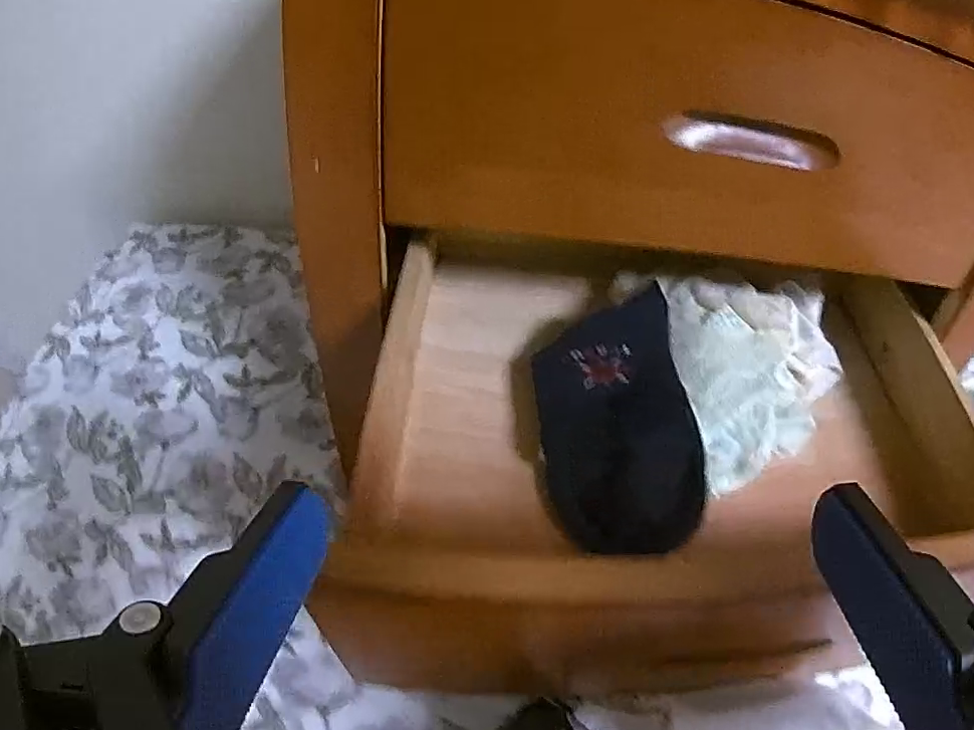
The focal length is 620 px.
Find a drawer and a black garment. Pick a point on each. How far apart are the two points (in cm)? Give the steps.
Drawer: pixel (554, 95), depth ~ 27.8 cm
Black garment: pixel (621, 440), depth ~ 32.5 cm
Gap across the image ~ 17.4 cm
Depth gap = 32.5 - 27.8 = 4.7 cm
Distance = sqrt(gap across the image**2 + depth gap**2) = sqrt(17.4**2 + 4.7**2) = 18.0 cm
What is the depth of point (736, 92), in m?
0.278
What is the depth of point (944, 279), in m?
0.361
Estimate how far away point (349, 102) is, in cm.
26.7
